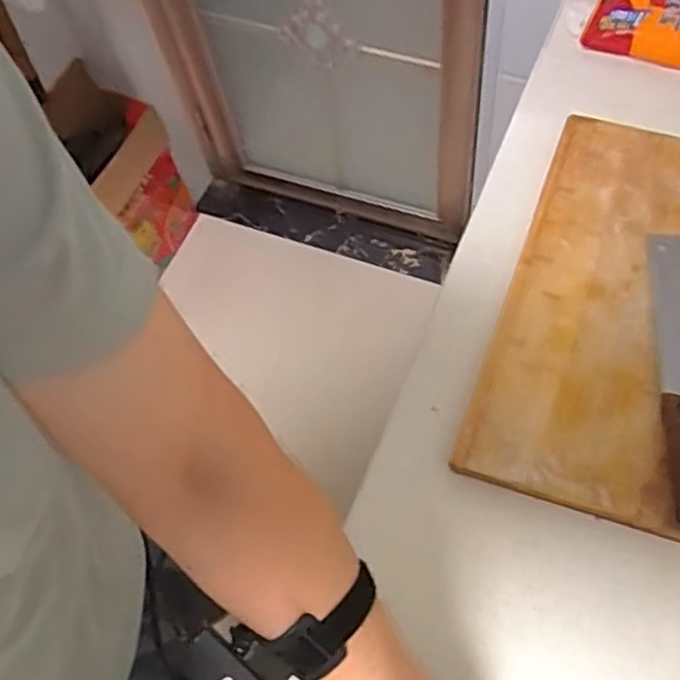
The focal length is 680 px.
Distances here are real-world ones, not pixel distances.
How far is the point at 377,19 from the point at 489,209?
676 millimetres

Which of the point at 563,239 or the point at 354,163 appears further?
the point at 354,163

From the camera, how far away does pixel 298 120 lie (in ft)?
5.218

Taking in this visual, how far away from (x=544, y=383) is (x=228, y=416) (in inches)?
14.66

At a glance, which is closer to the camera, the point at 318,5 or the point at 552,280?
the point at 552,280

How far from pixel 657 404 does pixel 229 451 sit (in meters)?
0.423

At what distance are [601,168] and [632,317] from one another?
184 mm

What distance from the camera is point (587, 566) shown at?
53.8 cm

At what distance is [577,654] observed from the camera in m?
0.503

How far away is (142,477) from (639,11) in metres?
0.791

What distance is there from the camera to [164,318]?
0.306 m

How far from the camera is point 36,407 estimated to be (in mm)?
279

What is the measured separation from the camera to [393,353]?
1.340 meters

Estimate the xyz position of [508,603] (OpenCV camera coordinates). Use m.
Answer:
(0.141, 0.221, 0.529)

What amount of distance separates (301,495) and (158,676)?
0.291 metres

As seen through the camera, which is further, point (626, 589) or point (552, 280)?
point (552, 280)

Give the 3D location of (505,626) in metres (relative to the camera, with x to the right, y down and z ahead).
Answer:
(0.137, 0.237, 0.520)

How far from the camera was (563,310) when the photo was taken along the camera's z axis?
0.644 metres

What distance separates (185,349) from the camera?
314mm

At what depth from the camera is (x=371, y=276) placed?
1612mm

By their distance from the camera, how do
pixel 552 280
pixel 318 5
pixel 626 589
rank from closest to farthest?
pixel 626 589 < pixel 552 280 < pixel 318 5

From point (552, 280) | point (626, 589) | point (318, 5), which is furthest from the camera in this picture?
point (318, 5)

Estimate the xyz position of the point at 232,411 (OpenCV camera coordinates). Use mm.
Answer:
(-50, 36, 329)
